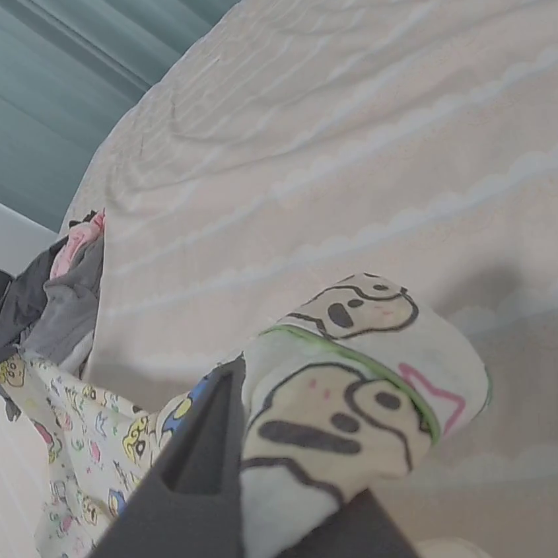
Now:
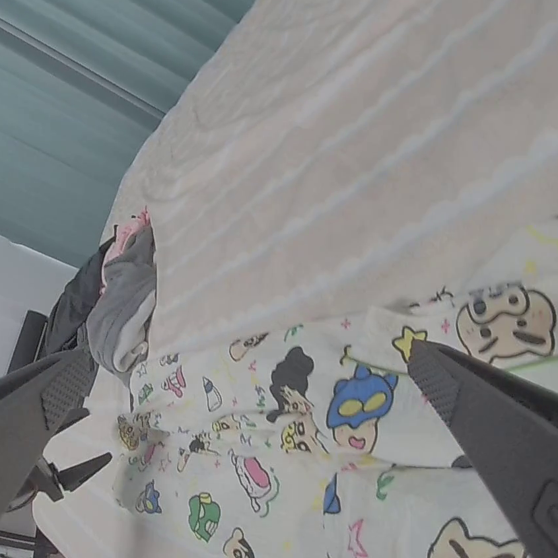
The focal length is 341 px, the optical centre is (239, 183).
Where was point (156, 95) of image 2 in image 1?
[141, 64]
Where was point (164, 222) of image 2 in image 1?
[117, 241]
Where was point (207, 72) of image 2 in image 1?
[196, 53]
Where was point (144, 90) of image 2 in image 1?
[129, 57]
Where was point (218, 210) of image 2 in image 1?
[168, 265]
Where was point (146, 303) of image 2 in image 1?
[82, 345]
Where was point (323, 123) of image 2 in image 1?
[307, 213]
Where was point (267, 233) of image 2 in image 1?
[211, 344]
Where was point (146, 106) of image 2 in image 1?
[130, 75]
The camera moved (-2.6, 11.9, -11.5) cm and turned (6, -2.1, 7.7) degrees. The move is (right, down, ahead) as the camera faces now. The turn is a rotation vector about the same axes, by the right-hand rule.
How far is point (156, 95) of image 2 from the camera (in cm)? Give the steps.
Match in image 1: (141, 64)
Lens distortion: too large to triangulate
Depth ≈ 161.9 cm
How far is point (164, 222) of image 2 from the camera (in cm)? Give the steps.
Match in image 1: (117, 241)
Lens distortion: small
Without the rotation = (117, 241) rotated by (-6, 2.1, -7.7) degrees = (139, 293)
Shift in y = 293 - 222 = 71 px
Pixels from centre = 293 - 183 = 110 px
Depth = (focal length × move down - pixels from centre × move ahead) / shift = (341 × 11.9 - 110 × (-11.5)) / 71 = (4057.9 - (-1265)) / 71 = 5322.9 / 71 = 75.0 cm
